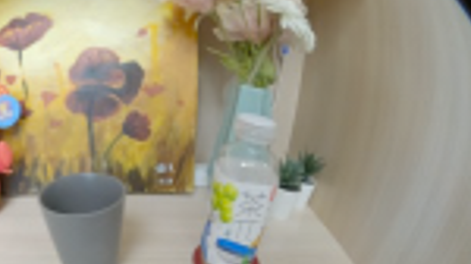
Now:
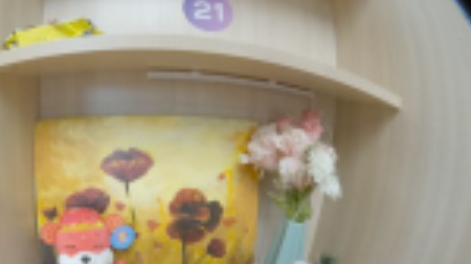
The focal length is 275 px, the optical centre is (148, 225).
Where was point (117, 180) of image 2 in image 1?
[10, 50]
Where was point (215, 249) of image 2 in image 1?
[134, 128]
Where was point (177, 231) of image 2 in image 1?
[80, 102]
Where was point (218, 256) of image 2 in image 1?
[140, 137]
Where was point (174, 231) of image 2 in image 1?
[76, 102]
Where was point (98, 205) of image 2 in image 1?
out of view
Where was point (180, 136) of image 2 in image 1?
out of view
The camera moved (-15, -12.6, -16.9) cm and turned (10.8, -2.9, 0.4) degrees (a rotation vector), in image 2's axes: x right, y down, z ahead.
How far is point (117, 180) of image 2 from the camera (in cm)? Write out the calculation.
Same point in image 1: (10, 50)
Lens distortion: too large to triangulate
Depth by eye ≈ 57.6 cm
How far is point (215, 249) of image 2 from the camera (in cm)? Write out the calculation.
Same point in image 1: (134, 128)
Lens distortion: small
With the camera's turn undone = (134, 128) rotated by (-10.8, 2.9, -0.4) degrees = (148, 183)
Parallax in x = 148 − 215 = -67 px
Pixels from centre = 148 − 148 = 0 px
Depth = (focal length × move right − pixels from centre × move ahead) / parallax = (275 × (-15) − 0 × (-16.9)) / (-67) = (-4125 − 0) / (-67) = -4125 / (-67) = 61.6 cm
